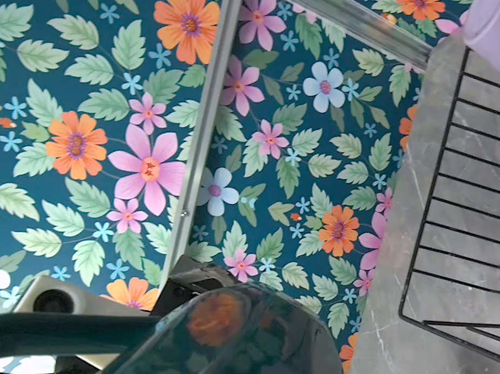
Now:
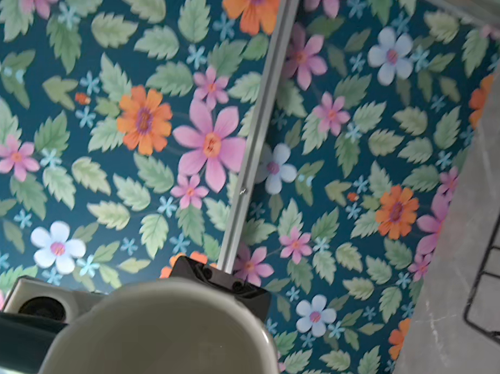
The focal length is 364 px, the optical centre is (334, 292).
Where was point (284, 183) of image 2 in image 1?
[227, 205]
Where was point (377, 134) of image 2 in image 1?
[315, 158]
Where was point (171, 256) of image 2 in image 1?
[109, 282]
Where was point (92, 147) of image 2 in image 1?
[17, 173]
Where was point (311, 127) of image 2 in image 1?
[251, 151]
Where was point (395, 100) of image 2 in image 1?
[331, 127]
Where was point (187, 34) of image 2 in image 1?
[122, 62]
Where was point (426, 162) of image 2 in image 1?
[363, 183]
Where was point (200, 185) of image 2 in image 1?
[139, 209]
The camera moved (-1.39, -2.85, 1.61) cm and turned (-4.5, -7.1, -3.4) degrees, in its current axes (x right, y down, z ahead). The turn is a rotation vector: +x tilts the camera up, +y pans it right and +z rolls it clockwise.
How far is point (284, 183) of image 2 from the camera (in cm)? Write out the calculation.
In image 1: (227, 205)
Lens distortion: small, but non-square pixels can throw off triangulation
Depth ≈ 72.1 cm
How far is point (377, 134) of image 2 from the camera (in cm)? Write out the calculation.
In image 1: (315, 158)
Lens distortion: small, but non-square pixels can throw off triangulation
Depth ≈ 72.9 cm
